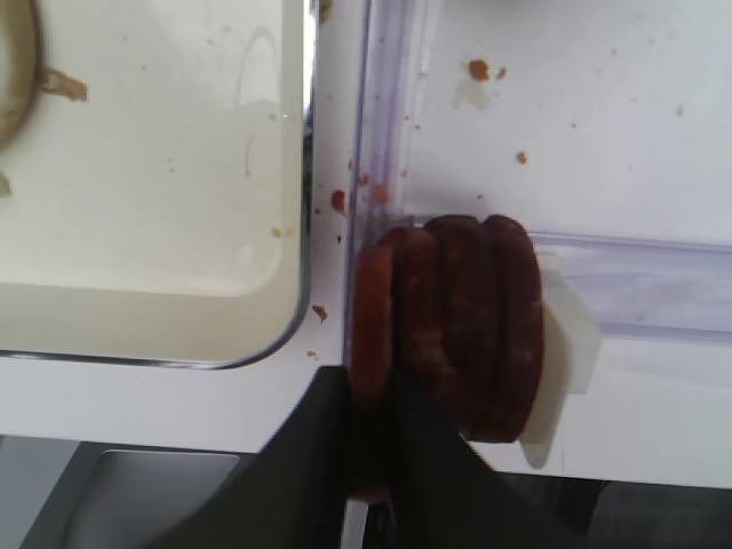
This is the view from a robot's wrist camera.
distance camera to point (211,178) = 0.165 metres
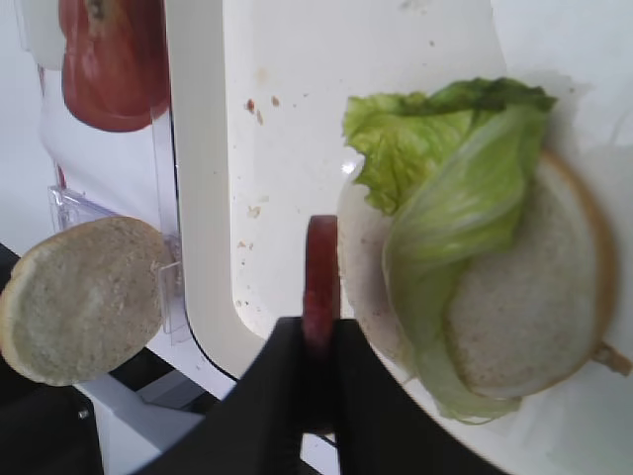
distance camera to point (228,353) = 0.251 metres
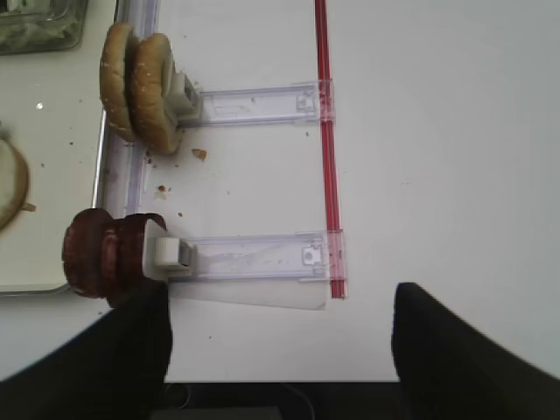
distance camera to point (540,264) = 0.312 metres
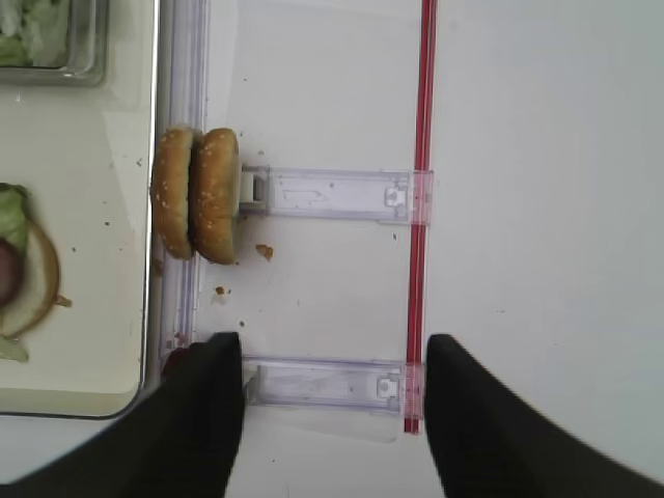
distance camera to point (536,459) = 0.070 metres
